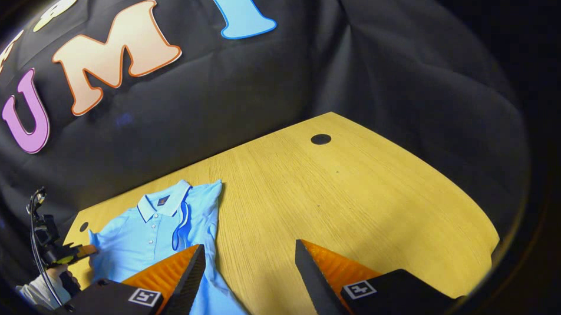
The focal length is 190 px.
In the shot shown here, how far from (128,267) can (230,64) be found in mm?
613

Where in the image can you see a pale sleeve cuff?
[36,292]

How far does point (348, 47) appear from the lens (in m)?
0.580

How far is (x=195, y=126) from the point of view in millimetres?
488

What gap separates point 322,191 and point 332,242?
120mm

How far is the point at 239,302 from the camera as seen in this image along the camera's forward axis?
7.08 inches

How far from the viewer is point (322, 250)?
4.80 inches

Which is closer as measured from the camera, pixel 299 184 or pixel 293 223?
pixel 293 223

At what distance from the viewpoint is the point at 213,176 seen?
461 millimetres

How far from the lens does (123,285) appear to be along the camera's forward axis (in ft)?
0.152

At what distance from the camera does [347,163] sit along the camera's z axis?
397 mm

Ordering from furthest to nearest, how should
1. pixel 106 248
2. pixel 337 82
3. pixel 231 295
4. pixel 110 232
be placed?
pixel 337 82, pixel 110 232, pixel 106 248, pixel 231 295

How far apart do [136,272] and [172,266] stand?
0.283 m

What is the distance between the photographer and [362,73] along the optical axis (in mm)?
644

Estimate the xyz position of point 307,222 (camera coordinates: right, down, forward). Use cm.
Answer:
(4.7, 12.0, 29.1)

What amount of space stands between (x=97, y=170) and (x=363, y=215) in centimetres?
72.4

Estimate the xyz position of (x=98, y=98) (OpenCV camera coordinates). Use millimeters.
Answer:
(-468, -196, 297)

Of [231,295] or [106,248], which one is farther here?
[106,248]
